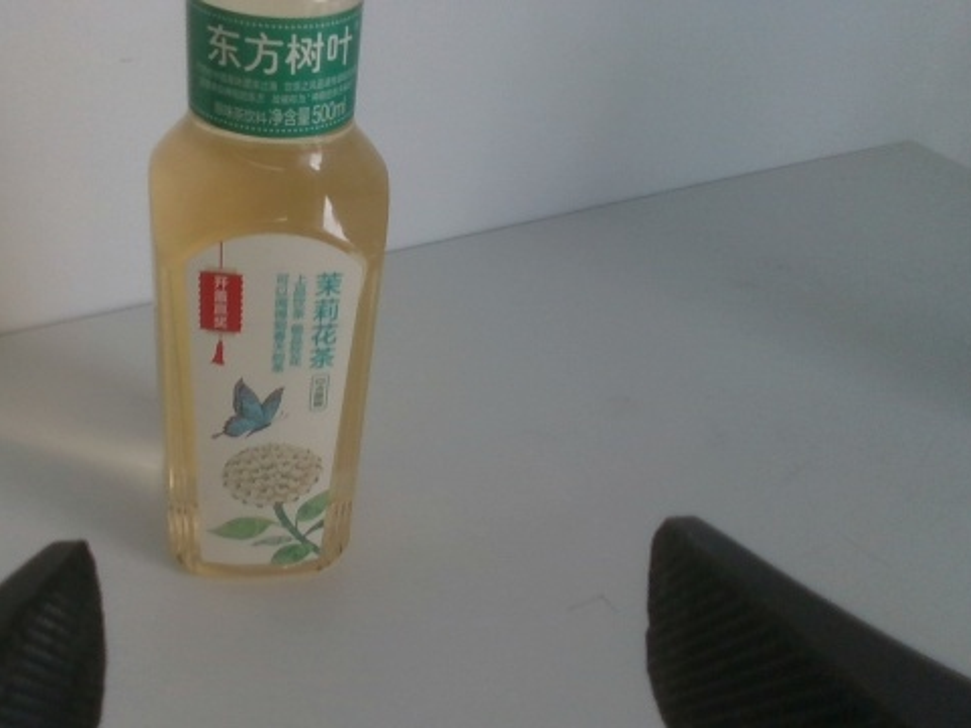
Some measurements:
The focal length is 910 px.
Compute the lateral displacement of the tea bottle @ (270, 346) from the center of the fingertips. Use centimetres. 2.5 centimetres left
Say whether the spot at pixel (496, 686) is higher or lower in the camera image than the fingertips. lower
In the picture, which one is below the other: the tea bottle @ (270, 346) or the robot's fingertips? the robot's fingertips
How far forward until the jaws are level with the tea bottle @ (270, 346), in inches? ~4.5 inches
